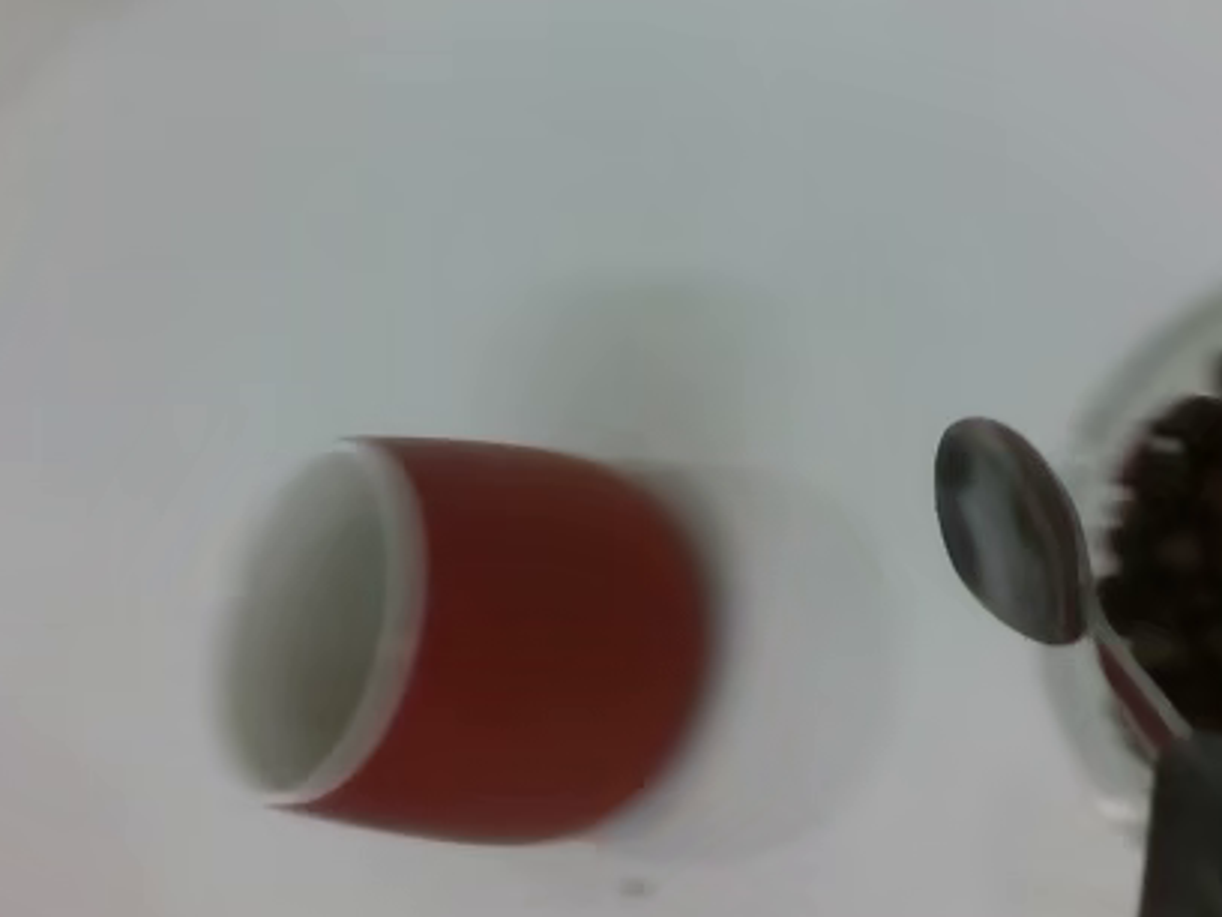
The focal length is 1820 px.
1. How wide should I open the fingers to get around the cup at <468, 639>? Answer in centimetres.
11 centimetres
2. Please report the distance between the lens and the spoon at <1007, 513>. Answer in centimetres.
21 centimetres
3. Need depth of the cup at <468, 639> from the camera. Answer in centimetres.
37 centimetres
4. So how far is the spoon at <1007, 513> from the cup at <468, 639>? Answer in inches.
7 inches
